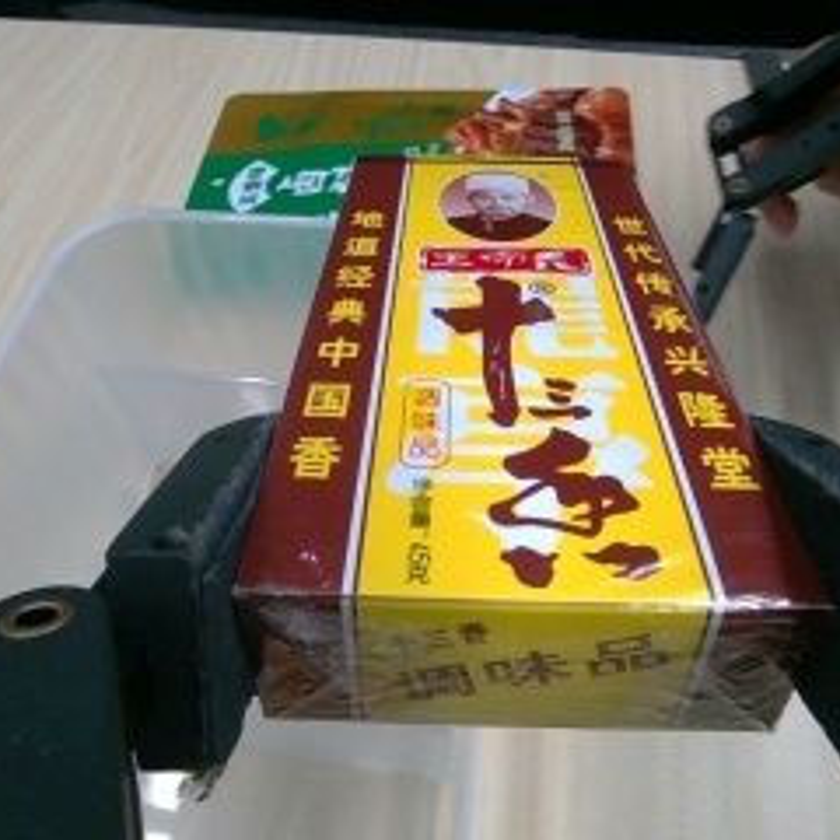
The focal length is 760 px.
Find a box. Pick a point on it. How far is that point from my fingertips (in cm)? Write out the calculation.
Where the fingertips would meet: pixel (505, 471), depth: about 11.4 cm
Box: pixel (526, 565), depth: about 7.3 cm
Forward = object depth - fingertip depth = 7.3 - 11.4 = -4.1 cm
Right of the fingertips: about -0.1 cm
Down from the fingertips: about 0.6 cm
Total distance = sqrt(forward^2 + right^2 + down^2) = sqrt((-4.1)^2 + (-0.1)^2 + 0.6^2) = 4.1 cm
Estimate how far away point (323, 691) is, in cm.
7.8
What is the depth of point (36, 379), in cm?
22.7
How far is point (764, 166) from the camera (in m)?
0.25
